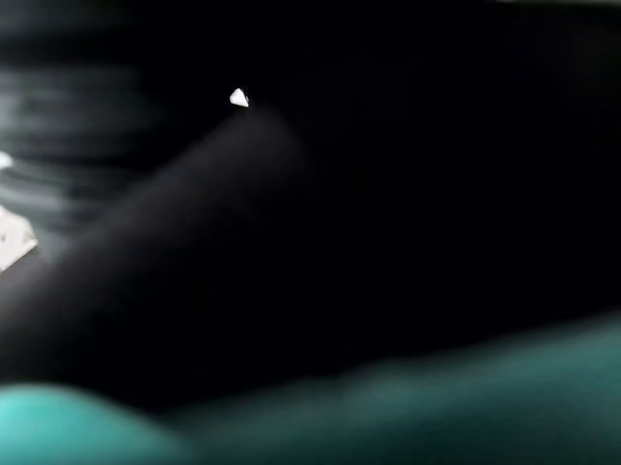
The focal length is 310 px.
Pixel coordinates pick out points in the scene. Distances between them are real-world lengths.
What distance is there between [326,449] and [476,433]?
0.045 metres

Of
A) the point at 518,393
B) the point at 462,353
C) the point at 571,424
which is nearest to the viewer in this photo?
the point at 518,393

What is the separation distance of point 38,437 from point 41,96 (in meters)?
0.123

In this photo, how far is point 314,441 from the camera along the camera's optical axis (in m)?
0.087

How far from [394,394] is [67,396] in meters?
0.112

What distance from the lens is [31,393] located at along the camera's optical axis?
10.9cm

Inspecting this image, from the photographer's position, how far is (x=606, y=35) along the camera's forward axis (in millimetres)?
83

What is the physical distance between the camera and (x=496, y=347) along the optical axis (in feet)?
0.377

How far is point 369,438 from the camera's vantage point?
8.7cm

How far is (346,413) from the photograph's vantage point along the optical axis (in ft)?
0.310

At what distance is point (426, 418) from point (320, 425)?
0.123 ft

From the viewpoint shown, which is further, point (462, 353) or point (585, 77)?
point (462, 353)

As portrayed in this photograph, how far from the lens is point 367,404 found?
9.6 centimetres

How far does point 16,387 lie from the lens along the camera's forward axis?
11.4 centimetres

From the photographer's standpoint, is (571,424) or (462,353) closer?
(571,424)

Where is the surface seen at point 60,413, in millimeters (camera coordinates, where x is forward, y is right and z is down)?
(96, -74, 53)

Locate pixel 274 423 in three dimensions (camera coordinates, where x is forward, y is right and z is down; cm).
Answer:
(9.3, -0.6, 5.4)

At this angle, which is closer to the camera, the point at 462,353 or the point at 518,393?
the point at 518,393

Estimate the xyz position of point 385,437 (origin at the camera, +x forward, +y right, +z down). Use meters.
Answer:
(0.087, 0.026, 0.054)

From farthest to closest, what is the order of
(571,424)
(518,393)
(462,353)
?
1. (462,353)
2. (571,424)
3. (518,393)

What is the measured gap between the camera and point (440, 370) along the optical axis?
89 mm

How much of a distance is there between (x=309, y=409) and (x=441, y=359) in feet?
0.205
